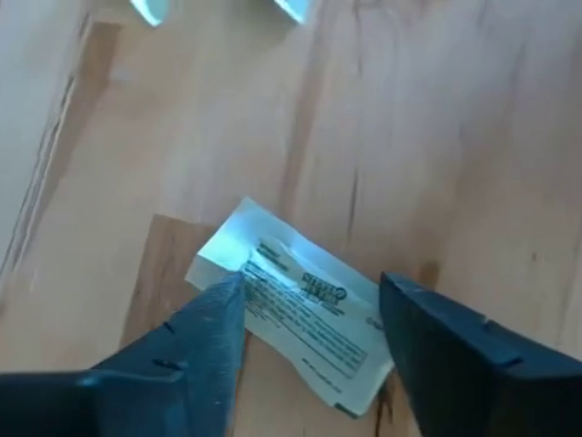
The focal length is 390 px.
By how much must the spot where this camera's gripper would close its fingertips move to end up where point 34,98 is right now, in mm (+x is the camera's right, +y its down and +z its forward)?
(-81, -53, 1)

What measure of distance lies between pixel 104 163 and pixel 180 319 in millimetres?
54

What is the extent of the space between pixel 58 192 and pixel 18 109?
28 mm

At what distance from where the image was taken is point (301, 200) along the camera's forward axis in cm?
9.8

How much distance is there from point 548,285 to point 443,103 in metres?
0.048

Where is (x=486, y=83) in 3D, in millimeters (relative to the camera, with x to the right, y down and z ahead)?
(46, -32, 94)

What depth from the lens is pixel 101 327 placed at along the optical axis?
0.338 feet

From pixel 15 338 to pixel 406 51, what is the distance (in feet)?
0.423

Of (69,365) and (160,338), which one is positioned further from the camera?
(69,365)

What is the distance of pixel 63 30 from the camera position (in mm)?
110

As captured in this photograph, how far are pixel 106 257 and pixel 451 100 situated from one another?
0.097 meters

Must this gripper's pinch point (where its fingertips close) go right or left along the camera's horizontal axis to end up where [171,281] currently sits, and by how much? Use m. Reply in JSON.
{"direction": "left", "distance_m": 0.039}

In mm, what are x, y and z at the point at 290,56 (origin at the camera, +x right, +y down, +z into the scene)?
(0, -41, 101)

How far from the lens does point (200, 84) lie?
104 mm

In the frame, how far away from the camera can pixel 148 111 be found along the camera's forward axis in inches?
4.14

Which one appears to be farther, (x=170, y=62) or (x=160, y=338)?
(x=170, y=62)

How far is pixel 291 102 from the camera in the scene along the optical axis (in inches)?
3.94

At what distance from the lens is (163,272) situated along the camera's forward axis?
0.333 feet

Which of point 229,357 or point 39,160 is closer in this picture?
point 229,357

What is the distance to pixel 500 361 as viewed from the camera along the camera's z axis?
61mm

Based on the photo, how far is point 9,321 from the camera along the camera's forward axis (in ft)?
0.350

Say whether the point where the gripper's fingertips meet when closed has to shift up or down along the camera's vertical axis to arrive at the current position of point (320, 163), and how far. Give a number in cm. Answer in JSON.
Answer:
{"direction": "up", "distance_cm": 3.3}

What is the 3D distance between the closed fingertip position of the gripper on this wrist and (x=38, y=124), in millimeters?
92

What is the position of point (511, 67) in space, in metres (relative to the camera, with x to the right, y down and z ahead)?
(0.052, -0.036, 0.094)
